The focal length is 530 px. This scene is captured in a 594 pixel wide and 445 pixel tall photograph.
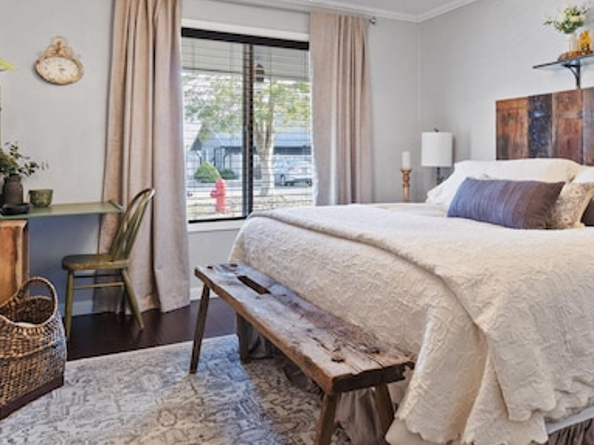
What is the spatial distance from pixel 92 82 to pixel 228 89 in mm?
1039

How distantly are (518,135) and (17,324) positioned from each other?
10.8 feet

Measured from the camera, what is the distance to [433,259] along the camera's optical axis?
1.55 m

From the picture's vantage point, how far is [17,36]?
361 cm

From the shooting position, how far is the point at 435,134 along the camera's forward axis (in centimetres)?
428

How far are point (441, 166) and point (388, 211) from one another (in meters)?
1.76

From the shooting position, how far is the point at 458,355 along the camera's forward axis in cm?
138

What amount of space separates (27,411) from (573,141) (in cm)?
336

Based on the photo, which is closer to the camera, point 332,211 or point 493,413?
point 493,413

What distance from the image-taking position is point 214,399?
2.44 m

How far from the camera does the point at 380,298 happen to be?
172 cm

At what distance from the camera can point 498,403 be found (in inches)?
51.8

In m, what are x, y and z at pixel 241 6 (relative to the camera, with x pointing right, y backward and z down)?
(-0.45, -4.21, -1.75)

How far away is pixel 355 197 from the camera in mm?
4589

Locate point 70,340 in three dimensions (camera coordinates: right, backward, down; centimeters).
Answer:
(-135, -334, 70)

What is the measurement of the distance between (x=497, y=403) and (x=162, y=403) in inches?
62.2

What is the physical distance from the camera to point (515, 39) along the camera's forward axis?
3769 mm

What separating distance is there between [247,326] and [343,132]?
2.21 metres

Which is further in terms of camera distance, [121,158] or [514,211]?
[121,158]

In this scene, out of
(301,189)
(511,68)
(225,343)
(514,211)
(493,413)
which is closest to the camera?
(493,413)

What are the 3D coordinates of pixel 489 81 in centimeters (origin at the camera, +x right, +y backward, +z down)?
(155, -404, -113)

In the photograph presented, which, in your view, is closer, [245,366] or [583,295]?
[583,295]

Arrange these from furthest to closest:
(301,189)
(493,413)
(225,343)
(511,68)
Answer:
1. (301,189)
2. (511,68)
3. (225,343)
4. (493,413)
